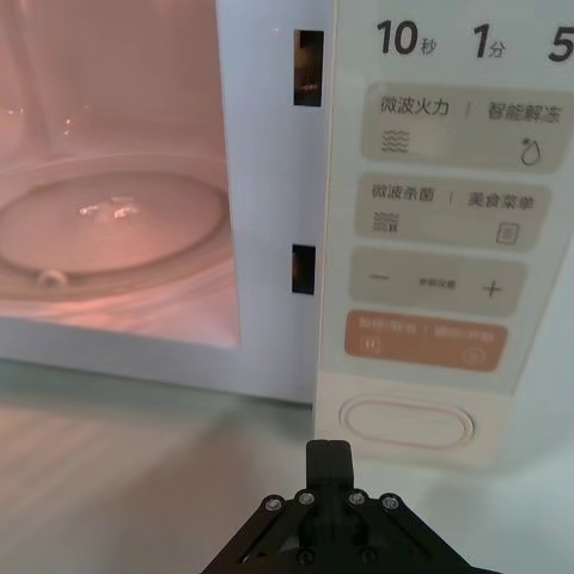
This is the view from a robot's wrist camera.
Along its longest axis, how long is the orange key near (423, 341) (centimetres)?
Approx. 5.9 centimetres
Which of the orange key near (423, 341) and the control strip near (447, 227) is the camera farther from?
The orange key
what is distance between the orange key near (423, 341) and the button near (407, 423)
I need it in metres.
Approx. 0.047 metres
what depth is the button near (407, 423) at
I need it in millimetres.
Approx. 205 millimetres
